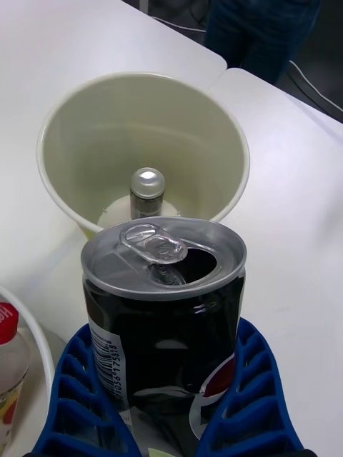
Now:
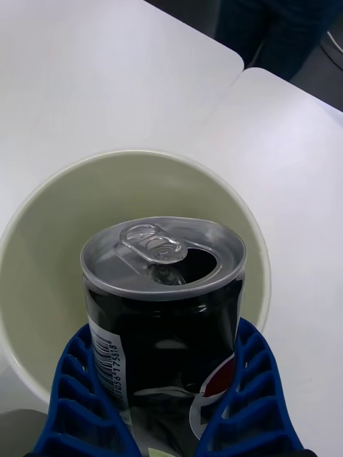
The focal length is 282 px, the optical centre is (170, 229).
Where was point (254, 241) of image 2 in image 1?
[236, 139]
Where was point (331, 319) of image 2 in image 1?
[305, 260]
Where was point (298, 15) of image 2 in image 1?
[271, 36]
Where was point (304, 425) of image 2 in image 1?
[285, 346]
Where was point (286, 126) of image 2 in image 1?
[263, 112]
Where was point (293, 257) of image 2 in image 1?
[271, 210]
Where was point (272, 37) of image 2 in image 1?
[250, 55]
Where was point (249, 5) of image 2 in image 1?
[230, 28]
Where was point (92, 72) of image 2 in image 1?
[99, 63]
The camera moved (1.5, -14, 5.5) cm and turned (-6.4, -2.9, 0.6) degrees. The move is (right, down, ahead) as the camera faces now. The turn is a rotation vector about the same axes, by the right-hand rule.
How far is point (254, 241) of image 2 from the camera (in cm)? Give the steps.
In image 1: (236, 139)
Lens distortion: small
Without the rotation = (236, 139) rotated by (6.4, 2.9, -0.6) degrees = (253, 101)
Parallax in y = 101 - 241 = -140 px
Pixels from centre = 101 - 229 = -128 px
Depth = (focal length * move down - pixels from centre * move ahead) / parallax = (282 * (-14) - (-128) * 5.5) / (-140) = (-3948 - (-704)) / (-140) = -3244 / (-140) = 23.2 cm
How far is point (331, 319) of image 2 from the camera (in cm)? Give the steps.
In image 1: (305, 260)
Lens distortion: small
Without the rotation = (305, 260) rotated by (6.4, 2.9, -0.6) degrees = (322, 227)
Parallax in y = 227 - 319 = -92 px
Pixels from centre = 227 - 229 = -2 px
Depth = (focal length * move down - pixels from centre * move ahead) / parallax = (282 * (-14) - (-2) * 5.5) / (-92) = (-3948 - (-11)) / (-92) = -3937 / (-92) = 42.8 cm
